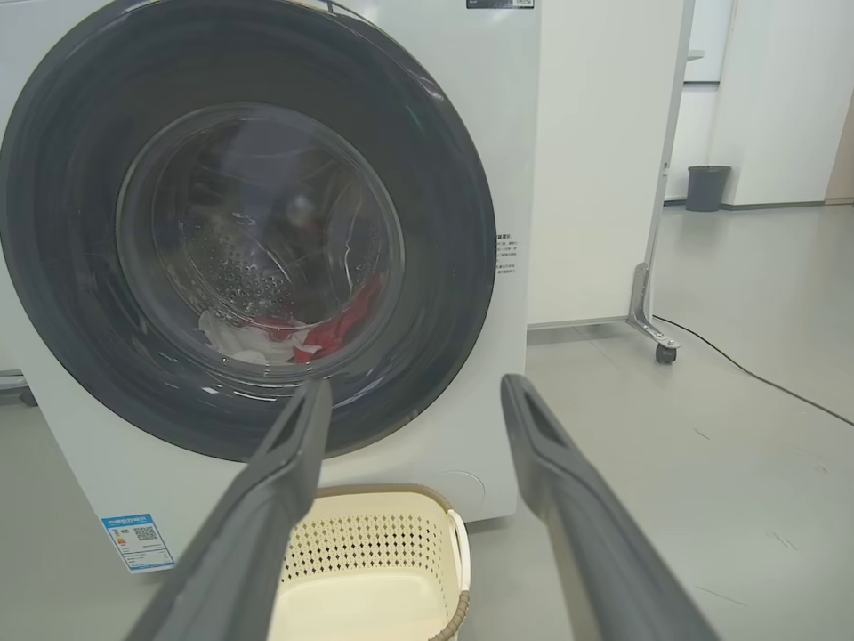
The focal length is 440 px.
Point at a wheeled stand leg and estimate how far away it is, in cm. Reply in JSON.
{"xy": [640, 319], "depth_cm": 127.3}
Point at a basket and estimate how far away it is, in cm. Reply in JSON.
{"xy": [378, 559], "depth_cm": 62.3}
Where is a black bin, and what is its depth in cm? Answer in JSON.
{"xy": [706, 174], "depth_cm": 284.2}
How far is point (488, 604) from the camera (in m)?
0.584
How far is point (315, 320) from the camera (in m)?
0.566
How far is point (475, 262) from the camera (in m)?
0.445
